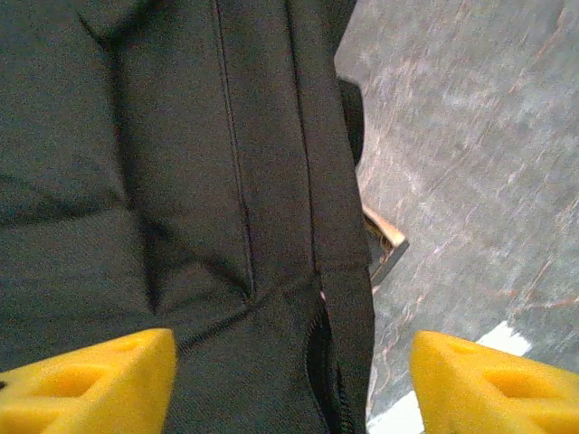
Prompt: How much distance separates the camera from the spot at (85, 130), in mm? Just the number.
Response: 193

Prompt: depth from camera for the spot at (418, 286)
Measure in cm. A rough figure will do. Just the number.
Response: 24

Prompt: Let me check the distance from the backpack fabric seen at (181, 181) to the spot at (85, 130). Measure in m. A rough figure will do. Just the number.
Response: 0.06

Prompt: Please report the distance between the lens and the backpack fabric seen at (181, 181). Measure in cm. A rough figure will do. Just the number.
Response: 20

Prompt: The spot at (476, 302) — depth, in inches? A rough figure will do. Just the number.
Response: 9

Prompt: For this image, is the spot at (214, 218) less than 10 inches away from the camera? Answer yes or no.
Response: yes

